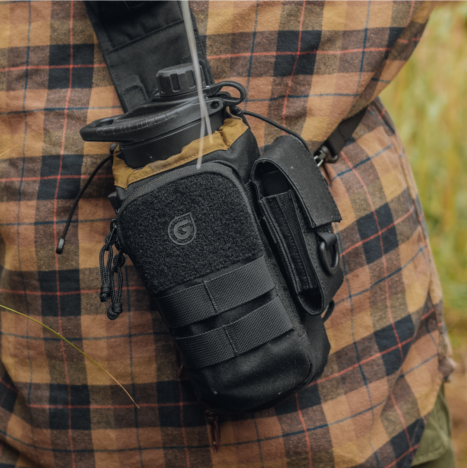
Looking at the black bottle cap and the horizontal nylon webbing at 235,337, the one that is larger in reality is the horizontal nylon webbing.
The depth of the horizontal nylon webbing at 235,337 is 507 mm.
The true width of the horizontal nylon webbing at 235,337 is 26 mm.
The estimated depth of the black d-ring from the camera is 536 mm.
